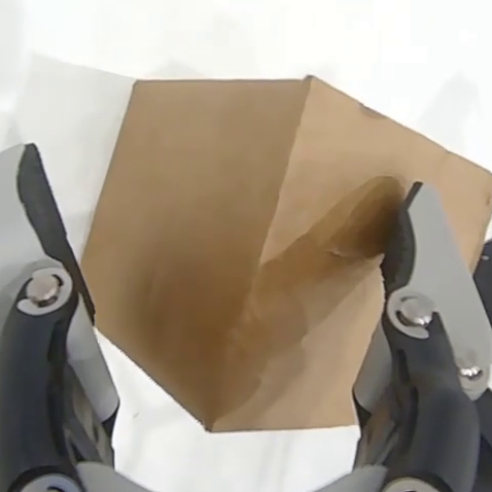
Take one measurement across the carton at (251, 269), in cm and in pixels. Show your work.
Physical size ≈ 8.0 cm
Edge pixels: (180, 404), (345, 93)
Size in the image = √((345 − 180)² + (404 − 93)²) = 352 px
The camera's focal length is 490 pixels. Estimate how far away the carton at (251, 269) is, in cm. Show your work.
Distance = focal length × physical size / size in the image = 490 × 8.0 / 352 = 11.1 cm
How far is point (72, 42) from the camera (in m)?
0.150
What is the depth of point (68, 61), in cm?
15.1
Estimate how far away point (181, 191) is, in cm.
13.2
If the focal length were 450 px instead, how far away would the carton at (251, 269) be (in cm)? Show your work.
Distance = focal length × physical size / size in the image = 450 × 8.0 / 352 = 10.2 cm
